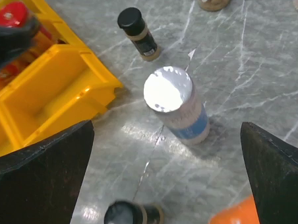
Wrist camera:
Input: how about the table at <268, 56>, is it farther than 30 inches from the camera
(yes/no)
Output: No.
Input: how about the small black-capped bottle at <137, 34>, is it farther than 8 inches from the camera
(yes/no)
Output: Yes.
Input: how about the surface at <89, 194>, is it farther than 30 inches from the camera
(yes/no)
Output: No.
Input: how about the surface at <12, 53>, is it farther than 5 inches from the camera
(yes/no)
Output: Yes.
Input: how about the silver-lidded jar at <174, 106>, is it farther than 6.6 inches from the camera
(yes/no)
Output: Yes.
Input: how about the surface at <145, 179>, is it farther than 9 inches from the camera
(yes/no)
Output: Yes.
